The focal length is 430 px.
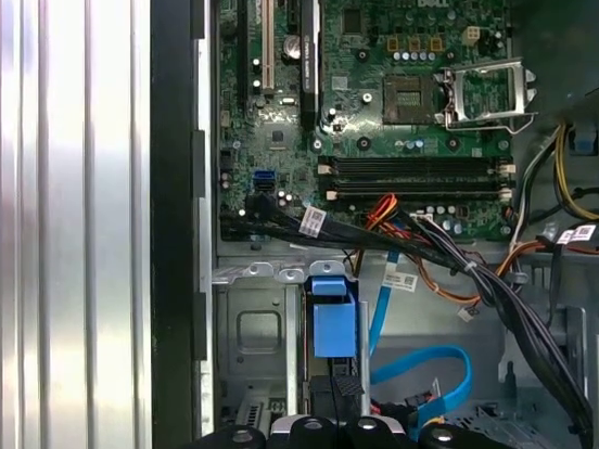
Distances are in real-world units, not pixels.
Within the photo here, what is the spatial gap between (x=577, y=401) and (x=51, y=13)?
19.37 inches

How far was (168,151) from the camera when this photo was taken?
19.8cm

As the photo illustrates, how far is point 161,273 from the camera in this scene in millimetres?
196

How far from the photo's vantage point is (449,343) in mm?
371

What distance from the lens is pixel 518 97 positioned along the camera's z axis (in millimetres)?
339

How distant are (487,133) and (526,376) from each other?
0.636 feet

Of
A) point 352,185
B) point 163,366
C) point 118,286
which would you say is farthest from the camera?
point 118,286

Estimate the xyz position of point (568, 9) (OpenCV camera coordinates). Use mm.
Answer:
(188, -151, 298)

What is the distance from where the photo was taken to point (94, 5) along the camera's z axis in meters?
0.379

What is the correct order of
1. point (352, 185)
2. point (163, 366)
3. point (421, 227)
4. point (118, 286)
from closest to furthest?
point (163, 366), point (421, 227), point (352, 185), point (118, 286)

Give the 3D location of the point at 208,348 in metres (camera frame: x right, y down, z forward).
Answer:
(-0.043, 0.059, 0.203)

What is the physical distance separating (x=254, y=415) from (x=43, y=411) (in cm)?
19.0

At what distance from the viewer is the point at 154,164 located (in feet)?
0.649

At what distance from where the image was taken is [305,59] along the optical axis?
0.959 ft

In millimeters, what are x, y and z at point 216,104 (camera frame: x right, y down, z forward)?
(-69, -99, 358)

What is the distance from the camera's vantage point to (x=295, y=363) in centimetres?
21.7

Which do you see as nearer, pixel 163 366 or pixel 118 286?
pixel 163 366

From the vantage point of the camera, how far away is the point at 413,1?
1.199 feet

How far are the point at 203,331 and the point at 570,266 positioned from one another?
0.240 meters

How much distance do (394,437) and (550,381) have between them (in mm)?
189

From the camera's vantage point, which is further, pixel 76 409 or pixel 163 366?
pixel 76 409

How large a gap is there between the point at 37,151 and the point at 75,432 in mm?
244

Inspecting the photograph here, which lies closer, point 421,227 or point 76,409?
point 421,227
